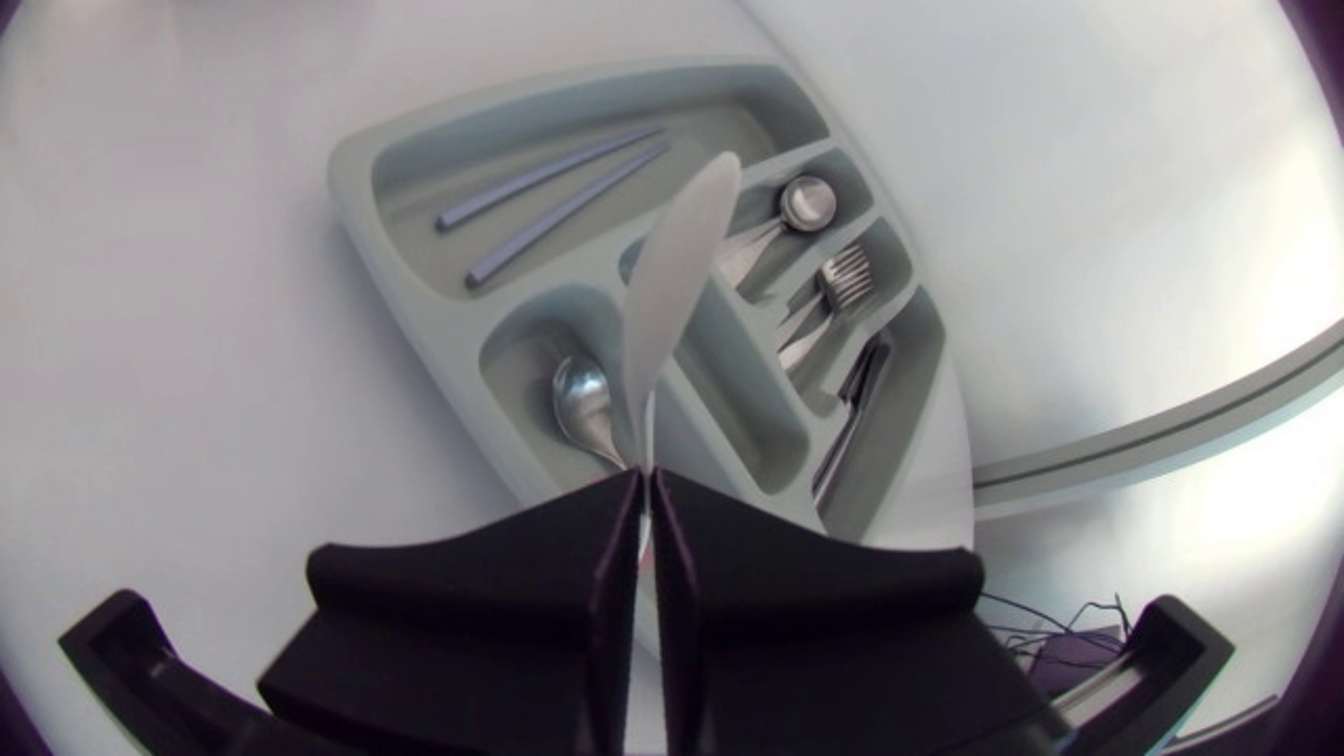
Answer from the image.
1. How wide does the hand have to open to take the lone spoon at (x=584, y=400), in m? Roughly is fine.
0.02 m
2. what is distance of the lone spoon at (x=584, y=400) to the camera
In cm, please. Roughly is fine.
19 cm
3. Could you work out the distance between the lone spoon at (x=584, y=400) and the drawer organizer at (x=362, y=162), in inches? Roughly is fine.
5 in
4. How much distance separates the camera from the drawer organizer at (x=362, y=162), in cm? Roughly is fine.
14 cm
